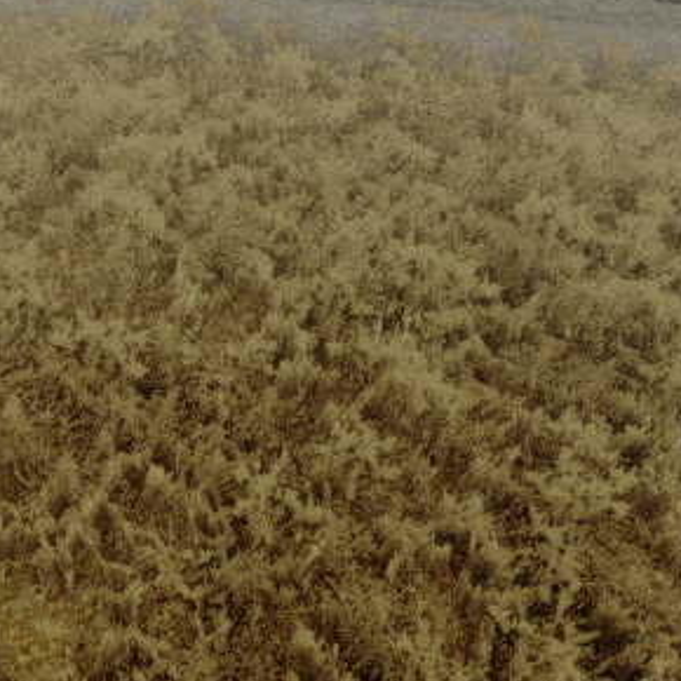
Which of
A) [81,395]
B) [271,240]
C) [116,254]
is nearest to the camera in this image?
[81,395]

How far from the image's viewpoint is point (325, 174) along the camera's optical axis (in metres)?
7.09

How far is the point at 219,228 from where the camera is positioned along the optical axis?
19.6 feet

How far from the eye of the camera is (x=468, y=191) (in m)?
7.30

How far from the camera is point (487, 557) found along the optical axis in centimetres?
502

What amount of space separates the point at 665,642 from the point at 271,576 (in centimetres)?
211

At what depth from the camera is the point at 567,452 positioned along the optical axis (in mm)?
5576

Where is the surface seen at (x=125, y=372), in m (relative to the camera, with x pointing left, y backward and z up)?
(1.42, -4.88, -0.19)

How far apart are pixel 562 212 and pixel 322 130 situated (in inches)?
93.9

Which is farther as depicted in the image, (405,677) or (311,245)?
(311,245)

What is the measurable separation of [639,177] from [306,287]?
162 inches

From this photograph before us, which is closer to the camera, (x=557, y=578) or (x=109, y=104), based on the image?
(x=557, y=578)

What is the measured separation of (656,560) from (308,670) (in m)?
2.45

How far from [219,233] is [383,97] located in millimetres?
3285

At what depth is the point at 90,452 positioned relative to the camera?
16.1ft

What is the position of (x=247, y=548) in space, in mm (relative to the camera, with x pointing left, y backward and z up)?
(553, -4449, -1109)

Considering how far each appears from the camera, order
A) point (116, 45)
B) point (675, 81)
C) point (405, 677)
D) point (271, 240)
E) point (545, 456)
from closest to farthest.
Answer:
point (405, 677), point (545, 456), point (271, 240), point (116, 45), point (675, 81)

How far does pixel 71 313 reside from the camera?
17.4 ft

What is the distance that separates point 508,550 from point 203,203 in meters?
3.19

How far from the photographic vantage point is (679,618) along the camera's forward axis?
16.3 ft

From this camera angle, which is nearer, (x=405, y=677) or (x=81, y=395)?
(x=405, y=677)

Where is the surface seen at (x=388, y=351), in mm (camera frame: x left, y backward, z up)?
(-291, -5419, -27)

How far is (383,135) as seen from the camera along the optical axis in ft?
25.9
